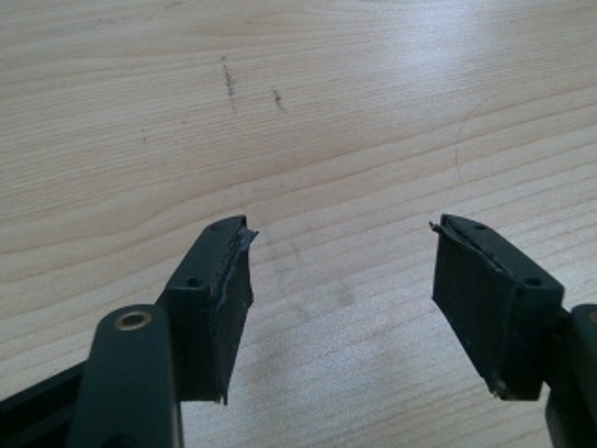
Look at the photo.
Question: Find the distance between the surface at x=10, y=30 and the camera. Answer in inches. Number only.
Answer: 8.9

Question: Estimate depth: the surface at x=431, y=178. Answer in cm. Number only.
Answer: 16.7

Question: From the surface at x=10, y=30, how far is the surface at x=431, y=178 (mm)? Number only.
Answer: 241

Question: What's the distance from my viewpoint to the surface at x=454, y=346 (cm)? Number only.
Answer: 13.3

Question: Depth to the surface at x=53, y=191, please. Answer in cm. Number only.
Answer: 17.0

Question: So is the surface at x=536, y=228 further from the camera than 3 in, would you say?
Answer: yep

